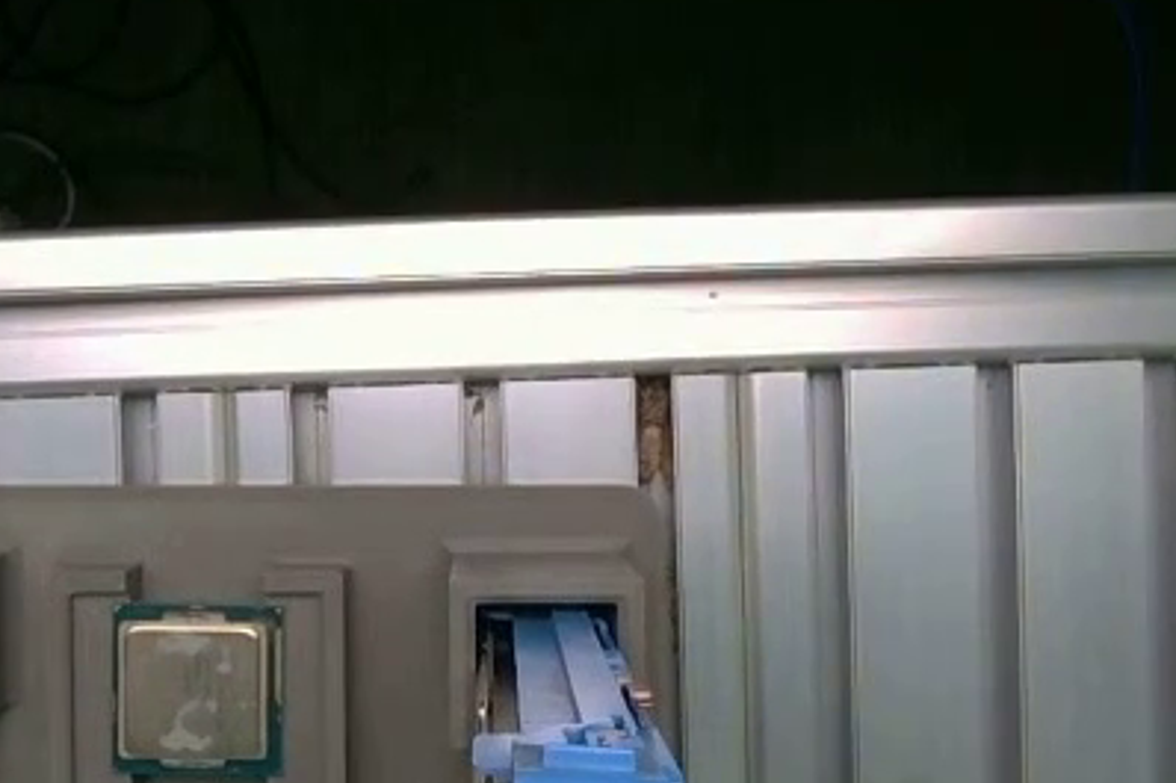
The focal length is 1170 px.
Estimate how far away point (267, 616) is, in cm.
25.3
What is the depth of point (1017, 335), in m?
0.273
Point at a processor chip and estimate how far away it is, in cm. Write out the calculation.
Pixel: (196, 707)
Edges: (196, 607), (196, 769)
Size in the image = 769 − 607 = 162 px
Actual size ≈ 3.5 cm
Depth = focal length × actual size / size in the image = 1170 × 3.5 / 162 = 25.3 cm
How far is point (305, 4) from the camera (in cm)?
109.4
